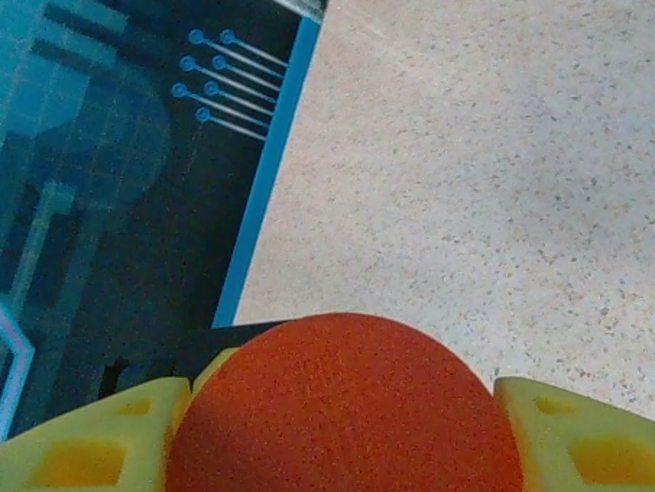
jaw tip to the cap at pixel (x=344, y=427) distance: 17 millimeters.
